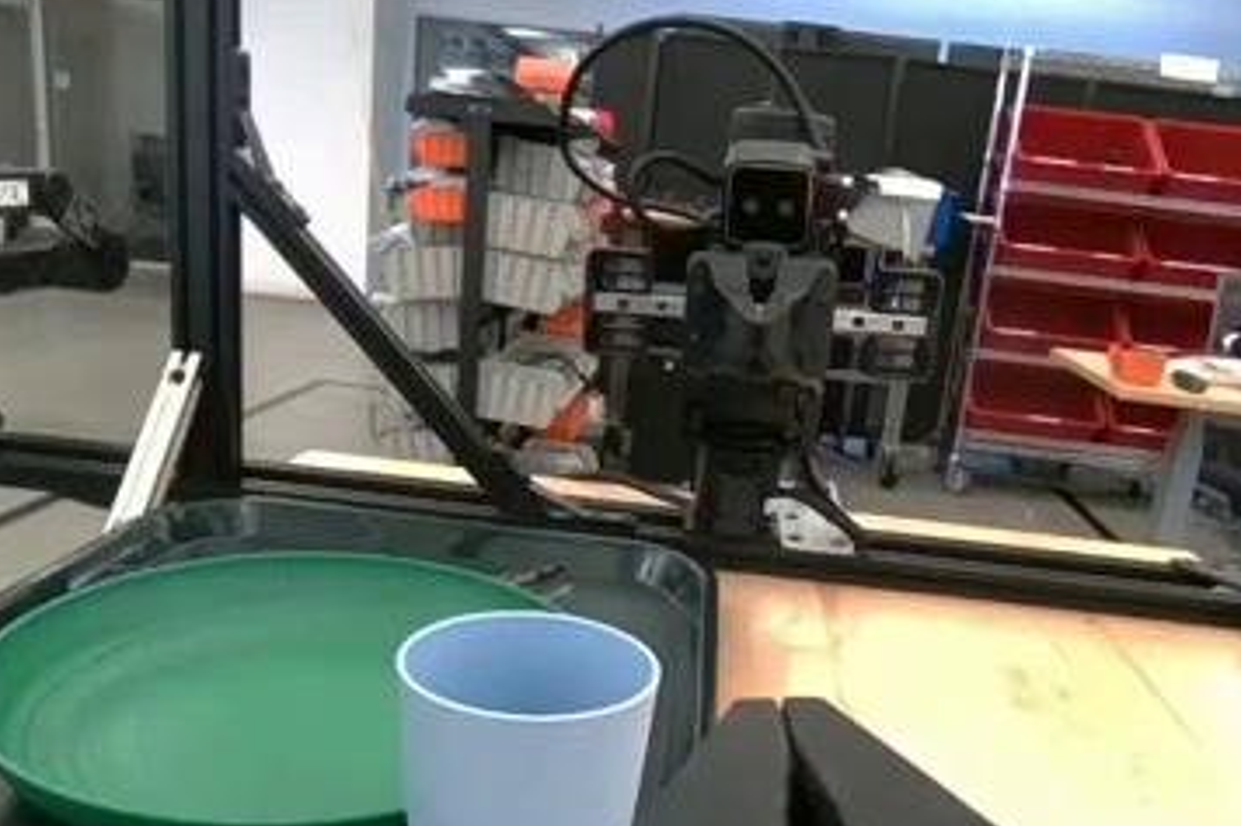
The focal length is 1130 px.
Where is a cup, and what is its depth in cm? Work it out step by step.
Position in the image: (528, 782)
Opposite edges: (402, 795), (642, 782)
Span in pixels = sqrt((642 - 402)**2 + (795 - 782)**2) = 240 px
True span ~ 7.1 cm
Depth = focal length * true span / span in pixels = 1130 * 7.1 / 240 = 33.4 cm
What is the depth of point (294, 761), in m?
0.451
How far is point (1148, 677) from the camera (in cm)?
64.2
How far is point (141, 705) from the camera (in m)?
0.468
